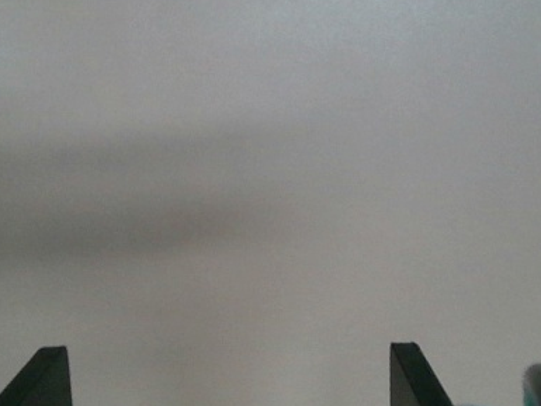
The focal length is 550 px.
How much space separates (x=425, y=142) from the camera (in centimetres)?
61.0

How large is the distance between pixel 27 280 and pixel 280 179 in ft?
1.084

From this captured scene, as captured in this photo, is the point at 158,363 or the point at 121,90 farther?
the point at 158,363

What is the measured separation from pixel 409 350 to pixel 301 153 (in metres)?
0.478

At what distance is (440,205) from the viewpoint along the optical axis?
0.630 m

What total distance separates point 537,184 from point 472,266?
12.0 centimetres

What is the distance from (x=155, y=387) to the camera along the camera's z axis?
70.0 cm

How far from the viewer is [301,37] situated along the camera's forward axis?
0.580 metres

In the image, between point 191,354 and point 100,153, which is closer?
point 100,153

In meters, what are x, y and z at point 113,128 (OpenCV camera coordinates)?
(-0.178, -0.085, 0.610)

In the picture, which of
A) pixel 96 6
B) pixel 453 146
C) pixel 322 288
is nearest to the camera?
pixel 96 6

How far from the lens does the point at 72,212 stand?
0.639 metres

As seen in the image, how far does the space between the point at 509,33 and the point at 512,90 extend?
0.206 ft

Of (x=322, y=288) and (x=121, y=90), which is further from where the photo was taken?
(x=322, y=288)

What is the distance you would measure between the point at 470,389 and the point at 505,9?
45.7cm

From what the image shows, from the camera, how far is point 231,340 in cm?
68.1

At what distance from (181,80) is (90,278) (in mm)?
264

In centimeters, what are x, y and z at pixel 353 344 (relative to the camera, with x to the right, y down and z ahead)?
(10.1, 17.2, 68.0)

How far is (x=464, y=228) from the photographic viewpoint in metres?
0.637

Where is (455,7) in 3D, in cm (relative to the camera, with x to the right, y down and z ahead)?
(20.0, -21.0, 56.9)

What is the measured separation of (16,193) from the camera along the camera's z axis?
63.3 cm

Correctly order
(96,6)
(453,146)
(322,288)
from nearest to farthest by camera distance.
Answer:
1. (96,6)
2. (453,146)
3. (322,288)

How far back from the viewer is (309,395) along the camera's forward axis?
700 mm
